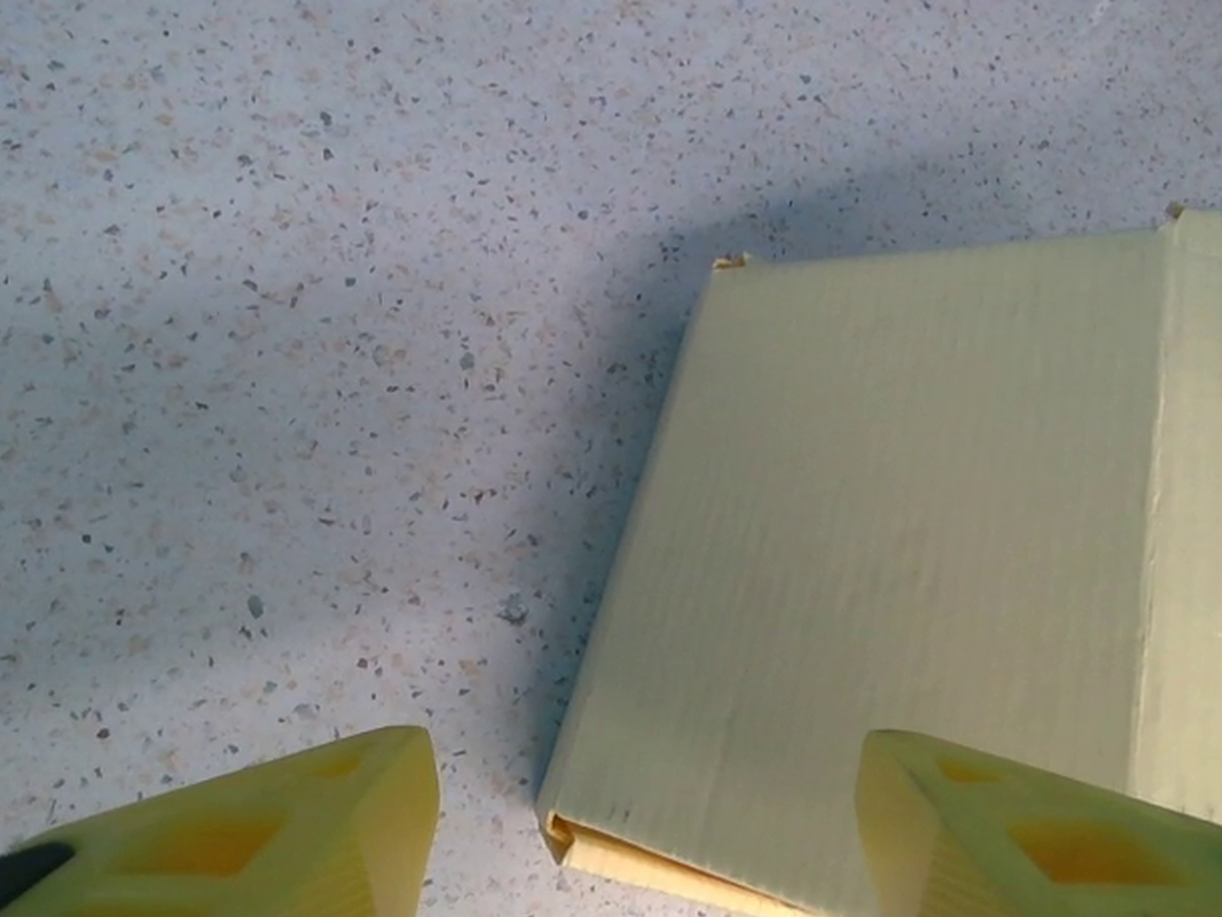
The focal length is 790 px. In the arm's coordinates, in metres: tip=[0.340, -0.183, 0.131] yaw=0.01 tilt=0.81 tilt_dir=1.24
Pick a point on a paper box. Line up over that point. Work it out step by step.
Paper box: at (959, 501)
Going straight down, the gripper lands at: (498, 736)
Offset right in the picture ≈ 0.070 m
Offset up in the picture ≈ 0.044 m
Picture right, in the arm's axes = (cos(yaw), sin(yaw)) = (cos(0.01), sin(0.01)) = (1.000, 0.010)
Picture up, in the arm's axes = (-sin(yaw), cos(yaw)) = (-0.010, 1.000)
Move = offset right × picture right + offset up × picture up = 0.070 × (1.000, 0.010) + 0.044 × (-0.010, 1.000) = (0.070, 0.045) m
Goal = tip + move = (0.340, -0.183) + (0.070, 0.045) = (0.410, -0.138) m
Distance to move = √(0.070² + 0.045²) = 0.083 m
Lined up already (within 0.02 m)? 0.083 ≥ 0.02, so no
